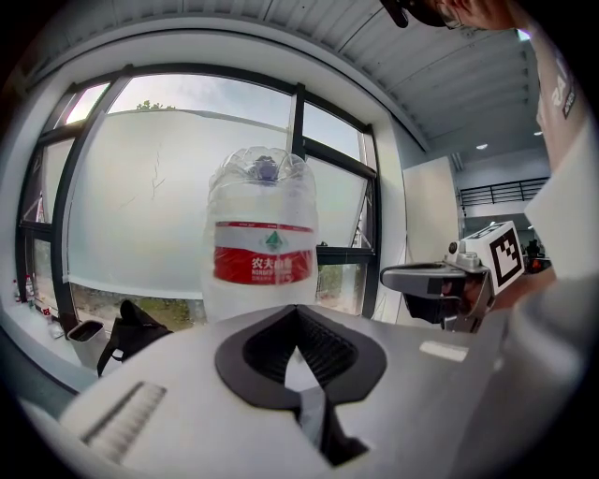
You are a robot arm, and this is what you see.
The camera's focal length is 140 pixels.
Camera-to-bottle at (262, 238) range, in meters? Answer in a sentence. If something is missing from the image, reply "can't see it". Along the camera's viewing axis, the bottle at (262, 238) is 0.21 meters out.
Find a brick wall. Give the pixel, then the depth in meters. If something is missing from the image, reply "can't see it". can't see it
